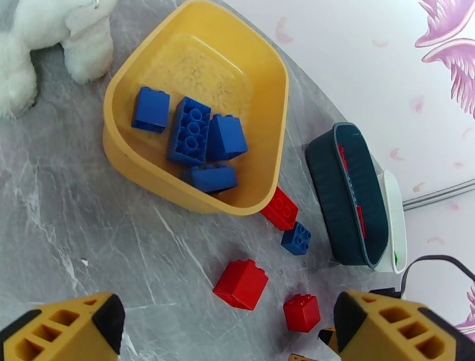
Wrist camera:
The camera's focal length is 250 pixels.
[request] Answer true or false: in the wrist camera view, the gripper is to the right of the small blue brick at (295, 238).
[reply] false
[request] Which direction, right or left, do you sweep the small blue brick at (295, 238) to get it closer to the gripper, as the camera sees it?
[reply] left
